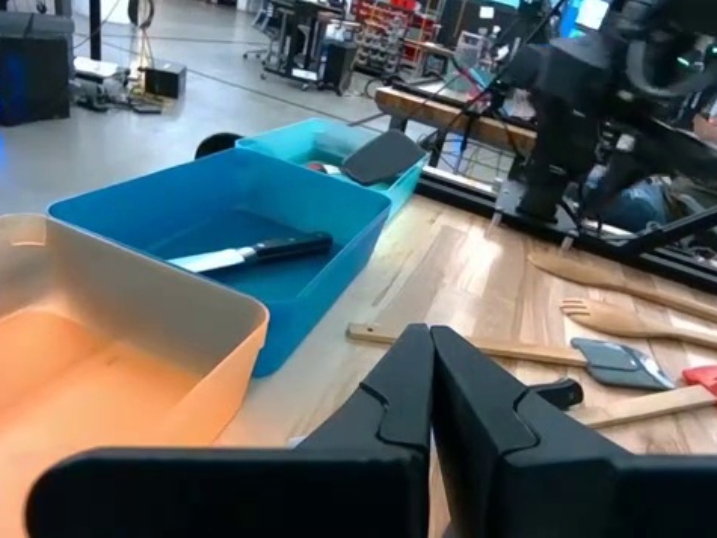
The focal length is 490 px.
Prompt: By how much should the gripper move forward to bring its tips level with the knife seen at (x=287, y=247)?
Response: Roughly 35.5 cm

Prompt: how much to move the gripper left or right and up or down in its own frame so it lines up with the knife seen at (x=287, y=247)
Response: Left 10.4 cm, down 8.3 cm

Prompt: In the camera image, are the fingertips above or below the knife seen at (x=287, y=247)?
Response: Below

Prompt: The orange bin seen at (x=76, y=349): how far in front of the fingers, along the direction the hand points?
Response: Roughly 17.5 cm

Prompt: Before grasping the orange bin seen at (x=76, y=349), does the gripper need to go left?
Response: Yes

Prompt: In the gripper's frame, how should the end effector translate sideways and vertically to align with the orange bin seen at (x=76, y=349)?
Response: Left 20.6 cm, down 9.6 cm

